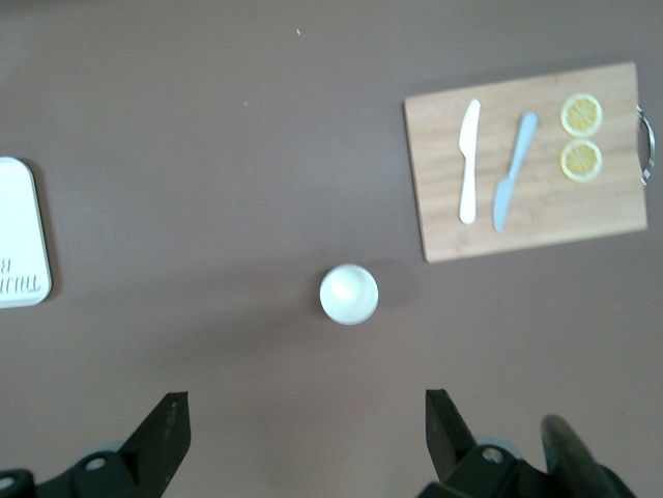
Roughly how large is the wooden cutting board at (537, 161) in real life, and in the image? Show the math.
Physical size ≈ 33.1 cm
Opposite edges: (413, 180), (637, 146)
Size in the image = √((637 − 413)² + (180 − 146)²) = 227 px
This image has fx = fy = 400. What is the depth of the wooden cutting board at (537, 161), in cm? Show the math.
Distance from the camera = focal length × physical size / size in the image = 400 × 33.1 / 227 = 58.3 cm
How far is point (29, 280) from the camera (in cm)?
60.1
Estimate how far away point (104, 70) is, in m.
0.578
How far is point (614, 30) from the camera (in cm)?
57.0
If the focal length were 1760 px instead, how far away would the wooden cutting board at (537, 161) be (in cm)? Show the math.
Distance from the camera = focal length × physical size / size in the image = 1760 × 33.1 / 227 = 256.6 cm
